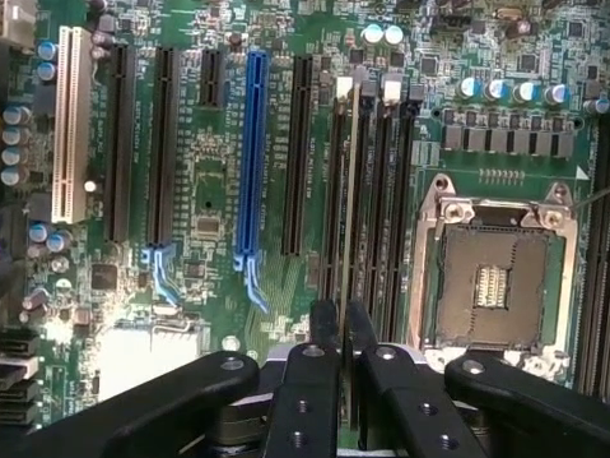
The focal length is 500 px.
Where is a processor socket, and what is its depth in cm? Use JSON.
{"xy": [492, 286], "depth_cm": 23.5}
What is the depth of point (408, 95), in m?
0.213
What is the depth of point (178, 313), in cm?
23.5
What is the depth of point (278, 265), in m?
0.234
